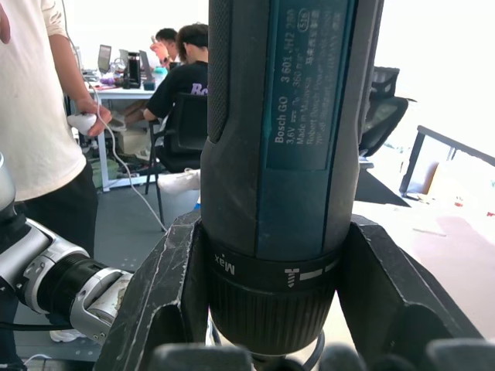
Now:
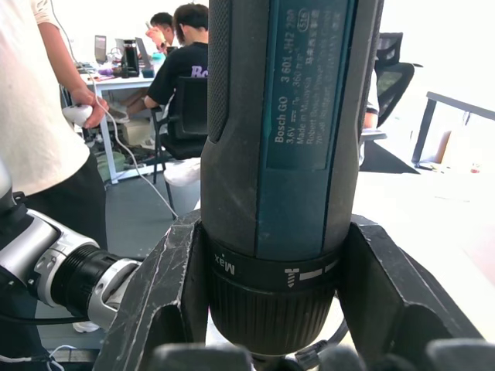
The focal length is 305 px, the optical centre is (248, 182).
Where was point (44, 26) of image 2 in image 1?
[55, 38]
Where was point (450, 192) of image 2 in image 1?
[430, 226]
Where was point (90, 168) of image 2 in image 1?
[85, 177]
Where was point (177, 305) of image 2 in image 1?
on the gripper
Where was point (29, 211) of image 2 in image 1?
[27, 222]
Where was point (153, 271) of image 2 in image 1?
on the gripper
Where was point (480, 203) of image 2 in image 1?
[457, 239]
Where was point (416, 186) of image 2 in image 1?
[398, 218]
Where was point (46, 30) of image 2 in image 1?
[56, 42]
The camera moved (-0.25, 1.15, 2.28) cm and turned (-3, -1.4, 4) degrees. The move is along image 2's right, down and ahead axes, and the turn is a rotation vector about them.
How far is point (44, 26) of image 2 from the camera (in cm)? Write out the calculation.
Same point in image 1: (55, 38)
Lens distortion: small
Corrected for the turn = (55, 38) rotated by (3, 1.4, -4) degrees = (50, 34)
Parallax in y = 34 - 26 = 8 px, too small to triangulate
Estimated depth ≈ 73.2 cm
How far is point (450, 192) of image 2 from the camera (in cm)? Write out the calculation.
Same point in image 1: (430, 226)
Lens distortion: small
Corrected for the turn = (430, 226) rotated by (3, 1.4, -4) degrees = (441, 197)
Parallax in x = 441 - 450 = -9 px, too small to triangulate
Estimated depth ≈ 57.7 cm
